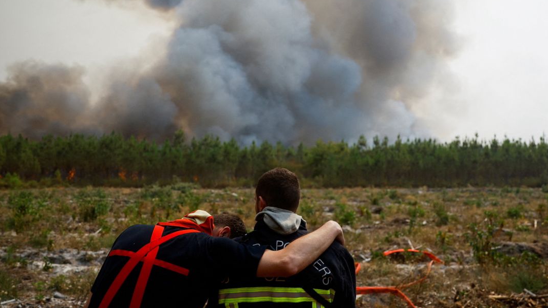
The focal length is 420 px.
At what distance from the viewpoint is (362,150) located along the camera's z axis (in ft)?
191

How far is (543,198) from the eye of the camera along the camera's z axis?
23220 millimetres

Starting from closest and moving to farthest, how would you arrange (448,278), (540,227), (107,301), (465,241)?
(107,301) → (448,278) → (465,241) → (540,227)

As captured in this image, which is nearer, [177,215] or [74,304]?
[74,304]

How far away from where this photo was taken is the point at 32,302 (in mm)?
5294

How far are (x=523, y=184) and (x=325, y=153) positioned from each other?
23.4 metres

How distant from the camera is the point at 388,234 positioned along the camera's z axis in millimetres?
10186

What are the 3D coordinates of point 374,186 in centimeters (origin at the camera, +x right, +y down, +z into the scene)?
(1017, 327, 4341)

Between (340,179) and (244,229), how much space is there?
45.4 m

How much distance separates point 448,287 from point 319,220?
693 centimetres

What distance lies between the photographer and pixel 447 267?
7.76 m

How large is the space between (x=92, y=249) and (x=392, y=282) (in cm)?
592

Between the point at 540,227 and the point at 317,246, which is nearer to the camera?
the point at 317,246

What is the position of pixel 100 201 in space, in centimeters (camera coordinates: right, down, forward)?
(-610, 167, 1450)

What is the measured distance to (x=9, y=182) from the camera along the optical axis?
34.8m

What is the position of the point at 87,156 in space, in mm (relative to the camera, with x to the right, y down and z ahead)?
(-22263, 292, 48989)

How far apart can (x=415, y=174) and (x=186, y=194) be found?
3867cm

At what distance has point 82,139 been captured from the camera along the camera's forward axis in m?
55.2

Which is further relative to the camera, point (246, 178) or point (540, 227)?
point (246, 178)

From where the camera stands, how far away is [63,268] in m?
7.19

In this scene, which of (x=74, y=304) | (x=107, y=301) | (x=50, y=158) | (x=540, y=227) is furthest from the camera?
(x=50, y=158)

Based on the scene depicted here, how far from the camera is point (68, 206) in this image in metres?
13.9

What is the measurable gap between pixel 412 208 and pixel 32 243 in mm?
12994
